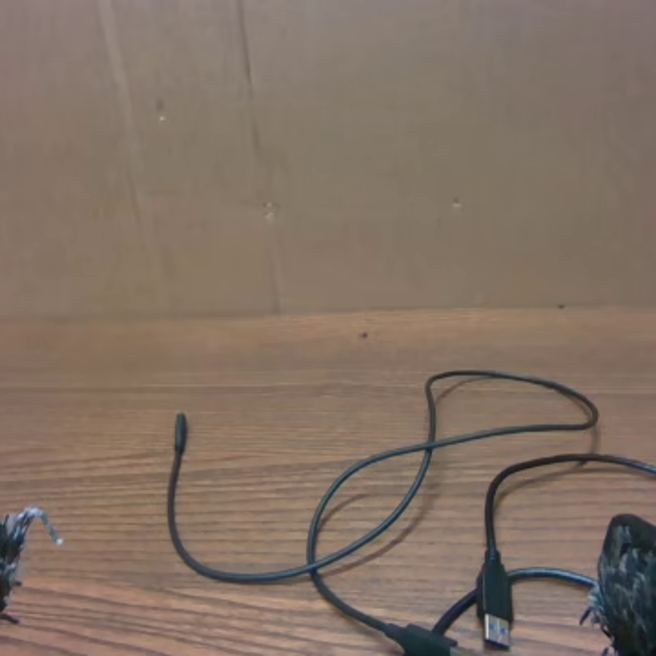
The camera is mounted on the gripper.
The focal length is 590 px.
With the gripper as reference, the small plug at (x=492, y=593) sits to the right.
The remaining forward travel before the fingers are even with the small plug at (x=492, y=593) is 5.4 in.
